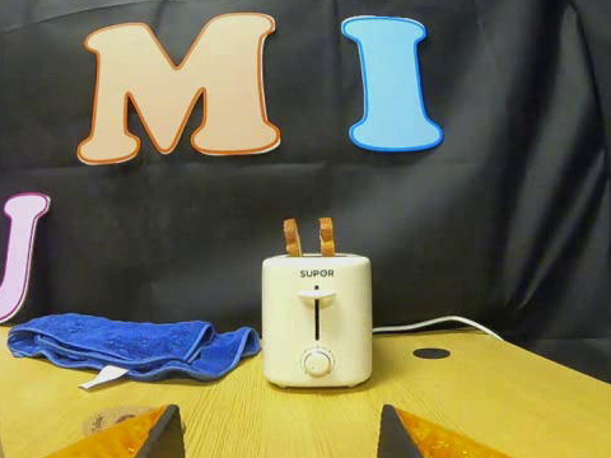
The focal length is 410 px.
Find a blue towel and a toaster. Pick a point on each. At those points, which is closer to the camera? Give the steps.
Blue towel: pixel (79, 340), depth: about 52.4 cm
Toaster: pixel (317, 286), depth: about 44.4 cm
Compare the depths: 44.4 < 52.4
Closer: toaster
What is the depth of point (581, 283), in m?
0.695
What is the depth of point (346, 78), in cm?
70.3
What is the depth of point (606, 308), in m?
0.676
